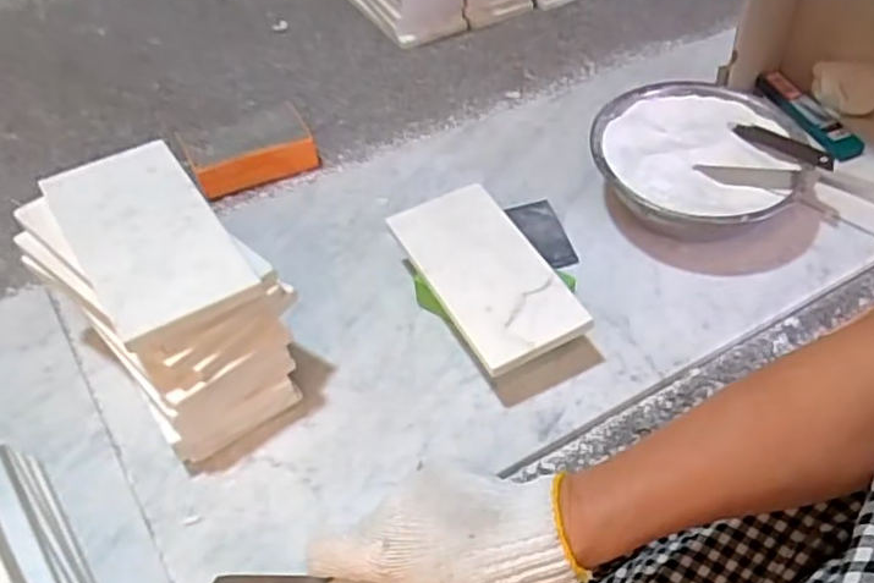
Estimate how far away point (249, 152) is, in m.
0.594
